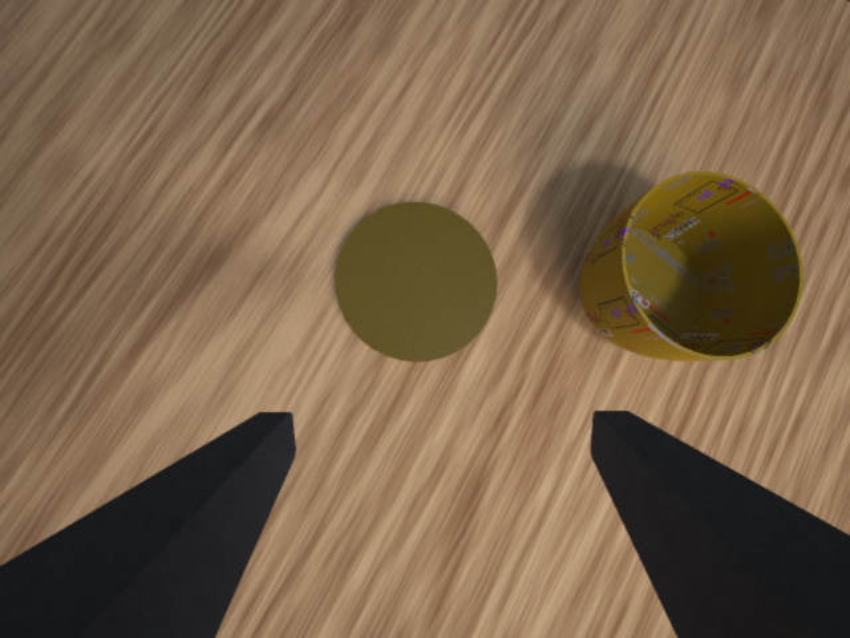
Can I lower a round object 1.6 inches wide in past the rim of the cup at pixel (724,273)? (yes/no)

yes

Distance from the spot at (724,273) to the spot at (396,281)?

around 7.4 inches

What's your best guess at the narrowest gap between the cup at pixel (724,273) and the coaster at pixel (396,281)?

around 1.9 inches

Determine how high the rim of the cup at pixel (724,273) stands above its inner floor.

around 2.4 inches

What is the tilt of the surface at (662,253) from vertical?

around 90 degrees

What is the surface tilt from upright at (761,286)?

around 3 degrees

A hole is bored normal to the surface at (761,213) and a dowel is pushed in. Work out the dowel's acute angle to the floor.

around 0 degrees

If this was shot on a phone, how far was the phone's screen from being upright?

around 80 degrees

